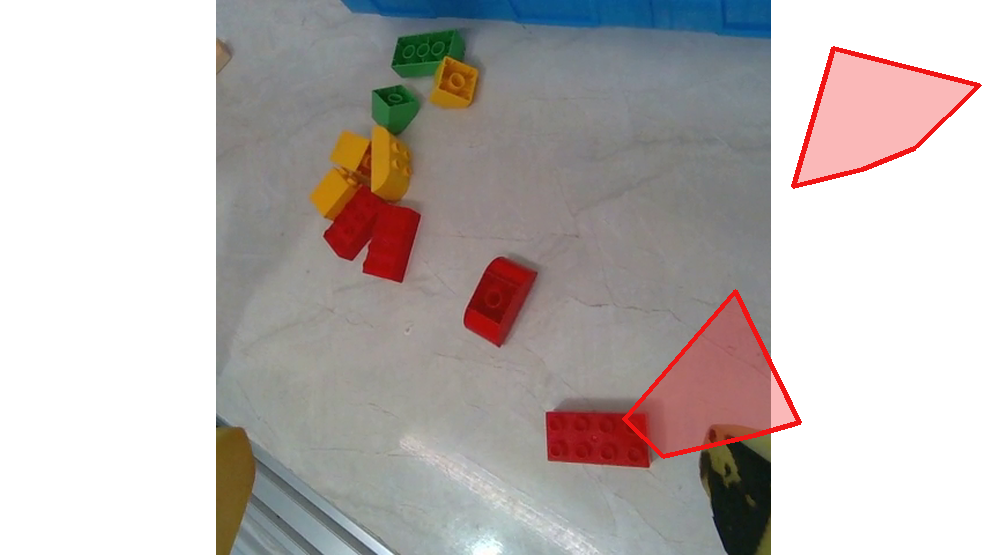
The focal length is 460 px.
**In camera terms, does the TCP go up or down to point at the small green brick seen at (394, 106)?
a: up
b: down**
a: up

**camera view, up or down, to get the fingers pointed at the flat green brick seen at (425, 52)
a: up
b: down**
a: up

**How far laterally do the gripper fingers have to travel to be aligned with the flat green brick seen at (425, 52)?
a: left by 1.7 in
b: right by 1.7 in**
a: left by 1.7 in

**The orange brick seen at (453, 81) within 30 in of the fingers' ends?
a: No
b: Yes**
b: Yes

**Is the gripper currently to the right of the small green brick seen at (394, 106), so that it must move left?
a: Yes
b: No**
a: Yes

